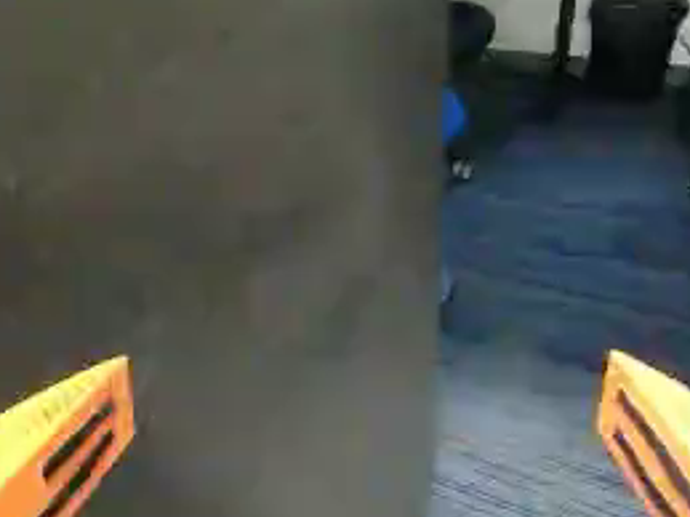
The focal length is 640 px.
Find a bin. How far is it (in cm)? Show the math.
Pixel: (635, 25)
Edges: (593, 43), (673, 47)
Span in the image = sqrt((673 - 593)^2 + (47 - 43)^2) = 80 px
Actual span ≈ 31.6 cm
Distance = focal length * actual span / span in the image = 640 * 31.6 / 80 = 252.8 cm
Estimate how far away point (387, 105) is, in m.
0.539
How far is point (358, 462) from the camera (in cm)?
60.0
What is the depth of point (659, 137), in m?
2.401
